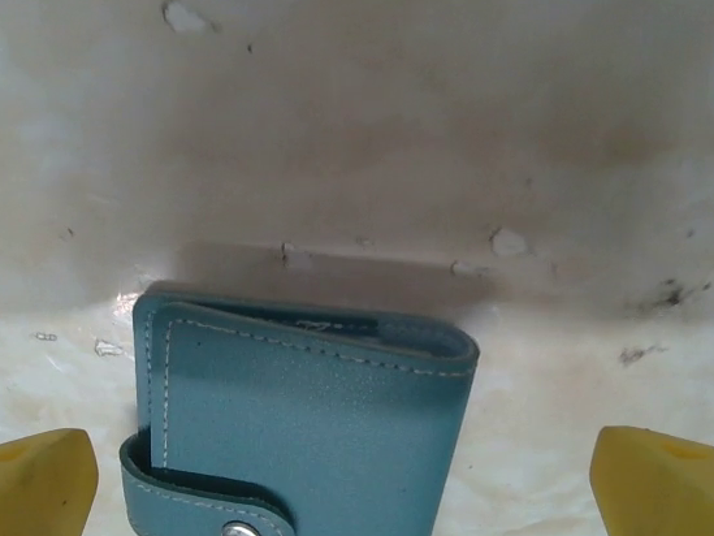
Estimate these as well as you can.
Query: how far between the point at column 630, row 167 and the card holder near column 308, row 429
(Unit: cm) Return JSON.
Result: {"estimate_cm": 8.8}
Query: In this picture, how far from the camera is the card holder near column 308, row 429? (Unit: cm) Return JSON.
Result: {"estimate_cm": 11.1}
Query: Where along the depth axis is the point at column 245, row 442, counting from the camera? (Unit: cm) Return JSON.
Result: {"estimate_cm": 11.4}
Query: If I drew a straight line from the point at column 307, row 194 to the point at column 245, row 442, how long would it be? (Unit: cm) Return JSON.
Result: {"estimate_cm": 5.7}
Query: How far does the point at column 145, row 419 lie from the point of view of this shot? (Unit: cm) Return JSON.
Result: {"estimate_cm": 12.0}
